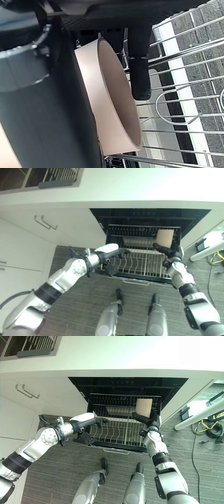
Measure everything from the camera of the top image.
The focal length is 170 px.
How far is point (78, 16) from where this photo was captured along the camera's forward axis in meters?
0.060

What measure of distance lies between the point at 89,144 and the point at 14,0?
2.37 inches

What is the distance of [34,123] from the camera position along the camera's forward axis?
0.196 feet

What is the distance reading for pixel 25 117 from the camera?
5.9 cm

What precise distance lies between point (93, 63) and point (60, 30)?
0.137 feet

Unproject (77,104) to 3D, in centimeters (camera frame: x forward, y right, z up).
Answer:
(6.6, -1.3, -0.8)

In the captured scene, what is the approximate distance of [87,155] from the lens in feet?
0.241

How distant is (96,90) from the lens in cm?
9.2

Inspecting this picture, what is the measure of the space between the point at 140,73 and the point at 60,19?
111 millimetres

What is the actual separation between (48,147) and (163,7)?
6.7cm

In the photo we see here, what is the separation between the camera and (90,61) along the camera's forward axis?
0.099 meters

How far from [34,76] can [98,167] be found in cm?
5.2

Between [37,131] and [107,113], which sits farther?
[107,113]

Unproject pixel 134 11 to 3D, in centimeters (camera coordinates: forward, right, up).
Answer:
(6.4, 0.8, 2.7)

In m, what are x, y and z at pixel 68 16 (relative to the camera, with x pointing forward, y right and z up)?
(0.061, -0.016, 0.025)

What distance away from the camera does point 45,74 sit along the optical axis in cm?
5.4

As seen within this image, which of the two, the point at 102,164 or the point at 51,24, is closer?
the point at 51,24

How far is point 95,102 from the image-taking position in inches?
3.60

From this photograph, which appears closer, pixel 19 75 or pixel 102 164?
pixel 19 75

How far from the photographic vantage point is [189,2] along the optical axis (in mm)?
61

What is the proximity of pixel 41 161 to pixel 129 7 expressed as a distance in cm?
6.6
